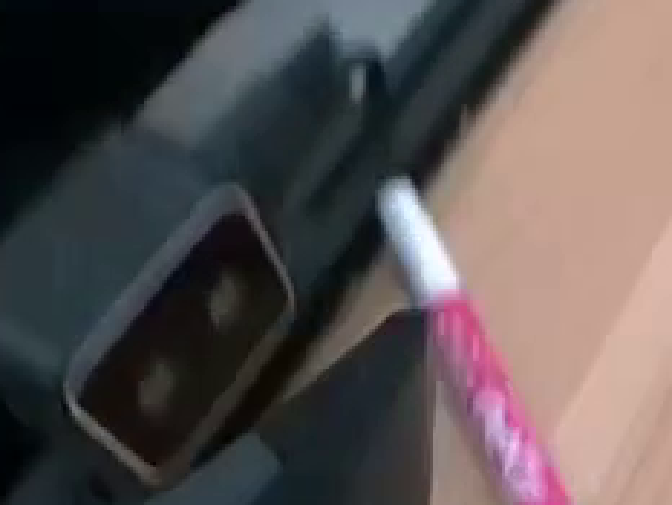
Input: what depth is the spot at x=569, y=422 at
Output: 7.5 inches
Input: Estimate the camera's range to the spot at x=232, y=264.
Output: 6.4 inches
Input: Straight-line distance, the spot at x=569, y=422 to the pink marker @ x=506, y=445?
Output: 0.6 inches
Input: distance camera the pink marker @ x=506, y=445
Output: 7.3 inches
